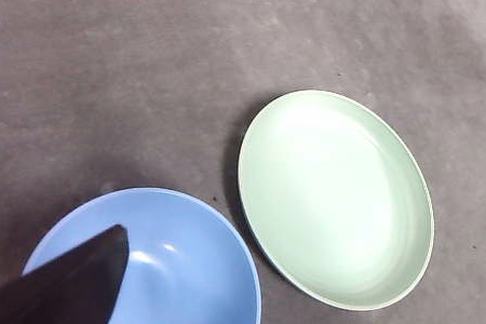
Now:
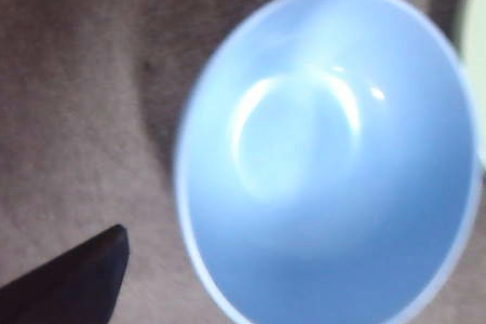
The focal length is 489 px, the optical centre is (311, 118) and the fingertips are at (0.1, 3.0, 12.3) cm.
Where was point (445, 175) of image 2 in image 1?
[239, 304]
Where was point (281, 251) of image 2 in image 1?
out of view
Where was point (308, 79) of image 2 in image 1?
[129, 259]
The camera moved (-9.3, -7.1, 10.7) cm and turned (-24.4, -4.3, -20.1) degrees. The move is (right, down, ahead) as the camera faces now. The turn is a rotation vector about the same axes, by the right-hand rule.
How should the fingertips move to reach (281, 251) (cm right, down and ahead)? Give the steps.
In image 1: out of view, so can't triangulate
Depth by eye ≈ 21.7 cm
Right of the camera = (x - centre x) × depth / focal length = (281 - 311) × 21.7 / 489 = -1.3 cm
Down from the camera = (y - centre y) × depth / focal length = (251 - 118) × 21.7 / 489 = 5.9 cm
From the fingertips = (right, down, depth) - fingertips = (-1.3, 5.9, 21.7) - (0.1, 3.0, 12.3) = (-1.4, 2.9, 9.4) cm
Between the fingers? no
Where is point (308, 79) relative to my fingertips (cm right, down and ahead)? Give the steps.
In image 1: (129, 259)
Lens distortion: small
Without the rotation = (129, 259) rotated by (24.4, 4.3, 20.1) degrees = (170, -13)
Parallax in x = 170 - 308 = -138 px
Pixels from centre = 170 - 311 = -141 px
Depth = (focal length × move right - pixels from centre × move ahead) / parallax = (489 × (-9.3) - (-141) × 10.7) / (-138) = (-4547.7 - (-1508.7)) / (-138) = -3039 / (-138) = 22.0 cm
Right of the camera = (x - centre x) × depth / focal length = (308 - 311) × 22.0 / 489 = -0.1 cm
Down from the camera = (y - centre y) × depth / focal length = (79 - 118) × 22.0 / 489 = -1.8 cm
From the fingertips = (right, down, depth) - fingertips = (-0.1, -1.8, 22.0) - (0.1, 3.0, 12.3) = (-0.2, -4.8, 9.7) cm
Between the fingers? no
